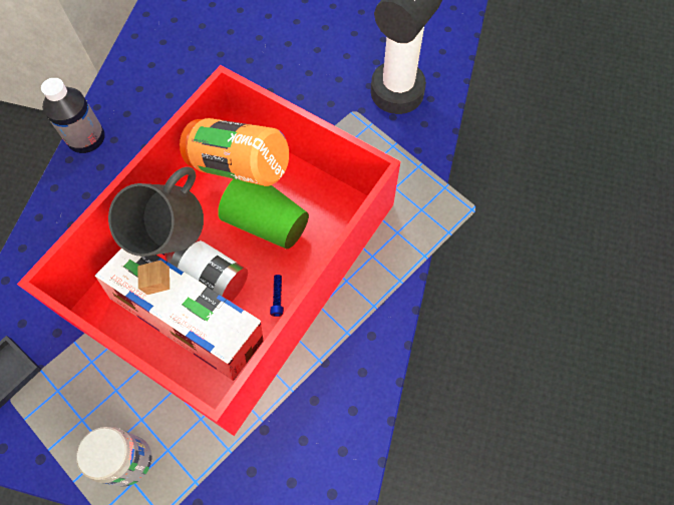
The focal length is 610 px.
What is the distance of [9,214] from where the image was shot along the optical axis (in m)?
1.837

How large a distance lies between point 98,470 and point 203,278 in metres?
0.260

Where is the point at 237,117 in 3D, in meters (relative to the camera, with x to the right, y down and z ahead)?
(-0.157, -0.212, 0.955)

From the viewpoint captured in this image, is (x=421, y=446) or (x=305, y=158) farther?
(x=421, y=446)

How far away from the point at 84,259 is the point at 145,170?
14.3 centimetres

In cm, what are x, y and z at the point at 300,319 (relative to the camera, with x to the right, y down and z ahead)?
(-4.6, 8.4, 76.4)

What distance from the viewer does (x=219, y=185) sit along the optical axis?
3.033 feet

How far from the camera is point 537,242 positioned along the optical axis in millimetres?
1790

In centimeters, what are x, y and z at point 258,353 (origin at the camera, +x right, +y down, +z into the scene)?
(-9.0, 11.6, 69.8)

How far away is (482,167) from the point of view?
189.8cm

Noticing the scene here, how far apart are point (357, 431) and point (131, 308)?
0.338 meters

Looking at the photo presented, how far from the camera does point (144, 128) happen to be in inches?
38.33

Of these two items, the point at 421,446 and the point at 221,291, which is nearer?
the point at 221,291

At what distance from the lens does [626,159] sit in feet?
6.259

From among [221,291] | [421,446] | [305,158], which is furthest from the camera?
[421,446]

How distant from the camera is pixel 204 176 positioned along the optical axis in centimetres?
93.1

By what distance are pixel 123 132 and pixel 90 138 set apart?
55 millimetres

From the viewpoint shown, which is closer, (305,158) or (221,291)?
(221,291)

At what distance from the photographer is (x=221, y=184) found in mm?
925

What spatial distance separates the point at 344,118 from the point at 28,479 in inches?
26.48

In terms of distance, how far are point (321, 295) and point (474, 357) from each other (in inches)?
38.08

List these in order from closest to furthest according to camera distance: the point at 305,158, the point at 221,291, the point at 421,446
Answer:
the point at 221,291 < the point at 305,158 < the point at 421,446

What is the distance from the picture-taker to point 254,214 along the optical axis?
2.702 feet
